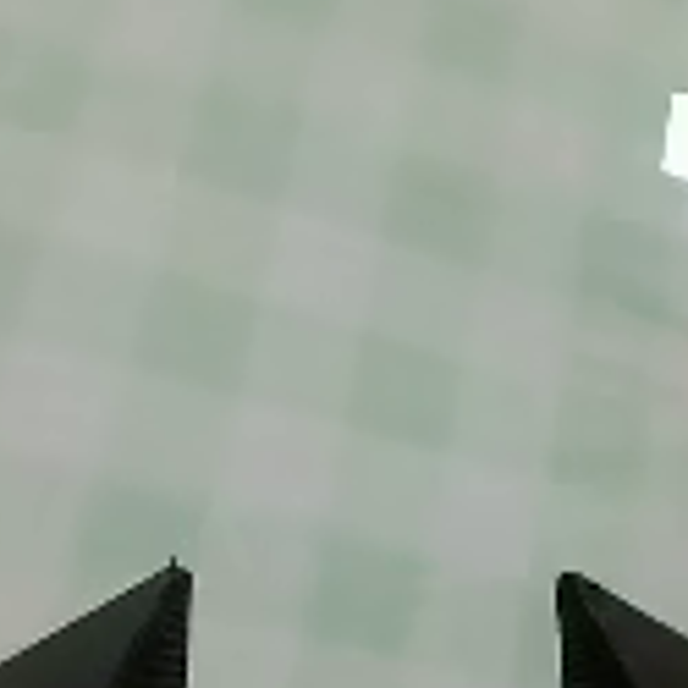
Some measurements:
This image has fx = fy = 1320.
[request] Please give distance of pixel (x=476, y=299) from pixel (x=382, y=288). In centimetres, please.
[reply] 3.6cm.
[request] Pixel (x=266, y=79) is how far from the camera, in centimetres?
[reply] 50.3cm.
[request] Please estimate how far pixel (x=321, y=244) lies from pixel (x=421, y=509). In centimetres, please.
[reply] 10.3cm.
[request] how far apart pixel (x=266, y=79) and pixel (x=355, y=24)
In centimetres, please.
[reply] 4.5cm.
